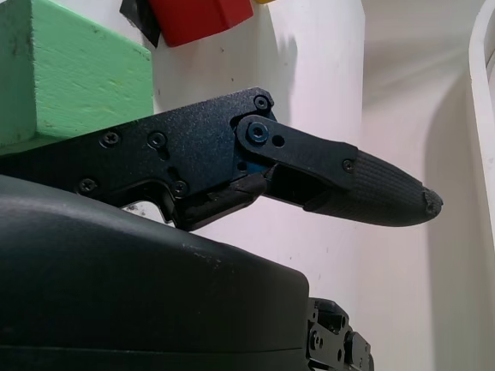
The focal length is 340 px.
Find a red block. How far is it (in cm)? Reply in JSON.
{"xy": [191, 13], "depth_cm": 19.9}
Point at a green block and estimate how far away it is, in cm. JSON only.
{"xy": [74, 79], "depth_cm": 11.1}
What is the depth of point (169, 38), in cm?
21.3
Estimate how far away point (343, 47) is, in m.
0.65
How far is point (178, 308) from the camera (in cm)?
6.2
